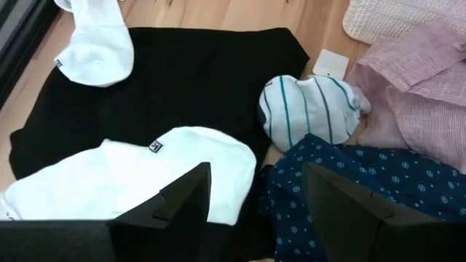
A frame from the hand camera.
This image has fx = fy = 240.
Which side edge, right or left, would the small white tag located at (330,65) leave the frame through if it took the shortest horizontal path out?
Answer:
Right.
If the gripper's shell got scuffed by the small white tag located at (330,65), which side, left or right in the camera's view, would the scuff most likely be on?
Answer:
Right.
